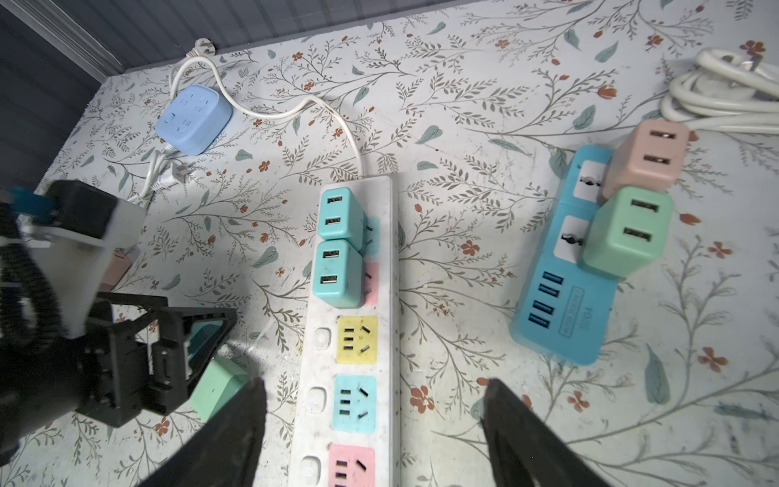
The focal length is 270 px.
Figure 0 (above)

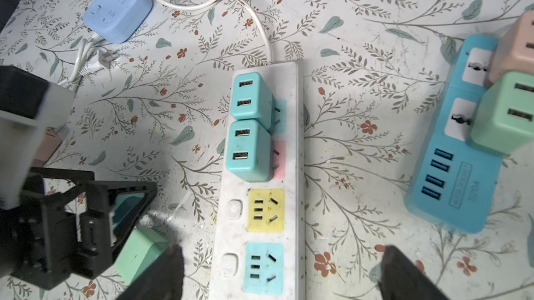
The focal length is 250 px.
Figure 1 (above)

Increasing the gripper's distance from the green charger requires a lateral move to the left.
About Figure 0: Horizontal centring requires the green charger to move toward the left.
